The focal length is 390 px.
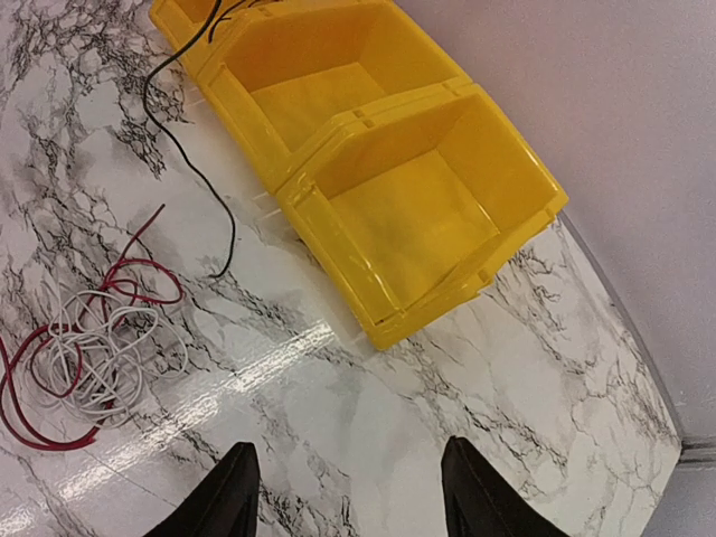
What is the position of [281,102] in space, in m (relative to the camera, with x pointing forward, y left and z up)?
(0.305, 0.057, 0.138)

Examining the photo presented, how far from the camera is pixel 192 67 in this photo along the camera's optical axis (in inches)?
10.06

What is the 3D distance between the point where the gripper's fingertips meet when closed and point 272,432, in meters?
0.143

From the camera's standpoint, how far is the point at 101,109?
25.8 centimetres

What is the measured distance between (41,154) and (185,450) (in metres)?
0.247

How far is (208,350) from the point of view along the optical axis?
0.738ft

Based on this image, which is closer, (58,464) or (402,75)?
(58,464)

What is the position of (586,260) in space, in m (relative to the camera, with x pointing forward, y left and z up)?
(0.358, -0.253, 0.006)

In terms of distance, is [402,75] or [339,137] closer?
[339,137]

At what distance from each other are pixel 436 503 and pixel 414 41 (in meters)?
0.360

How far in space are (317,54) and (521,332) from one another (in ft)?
0.977

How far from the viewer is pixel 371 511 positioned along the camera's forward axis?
0.709ft

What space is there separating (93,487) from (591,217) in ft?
1.644

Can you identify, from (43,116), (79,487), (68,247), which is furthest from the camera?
(43,116)

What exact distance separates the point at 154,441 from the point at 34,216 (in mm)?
181

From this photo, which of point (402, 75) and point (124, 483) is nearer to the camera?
point (124, 483)

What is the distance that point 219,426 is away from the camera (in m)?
0.211

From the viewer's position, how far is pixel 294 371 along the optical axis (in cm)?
23.7

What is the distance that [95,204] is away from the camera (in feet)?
0.763

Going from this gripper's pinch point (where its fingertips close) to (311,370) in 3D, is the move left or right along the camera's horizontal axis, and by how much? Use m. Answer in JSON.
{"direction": "left", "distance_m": 0.025}

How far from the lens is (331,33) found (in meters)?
0.289

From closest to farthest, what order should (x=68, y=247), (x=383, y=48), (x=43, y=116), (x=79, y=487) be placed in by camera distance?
1. (x=79, y=487)
2. (x=68, y=247)
3. (x=43, y=116)
4. (x=383, y=48)

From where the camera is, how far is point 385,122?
0.740 ft

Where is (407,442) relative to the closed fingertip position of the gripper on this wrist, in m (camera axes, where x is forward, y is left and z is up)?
(0.146, -0.039, -0.068)

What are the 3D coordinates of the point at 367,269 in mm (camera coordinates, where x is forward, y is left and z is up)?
(227, -11, -2)

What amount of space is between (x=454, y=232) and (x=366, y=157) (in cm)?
10.4

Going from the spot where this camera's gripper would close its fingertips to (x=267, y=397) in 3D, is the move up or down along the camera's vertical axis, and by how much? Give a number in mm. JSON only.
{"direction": "down", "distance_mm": 30}
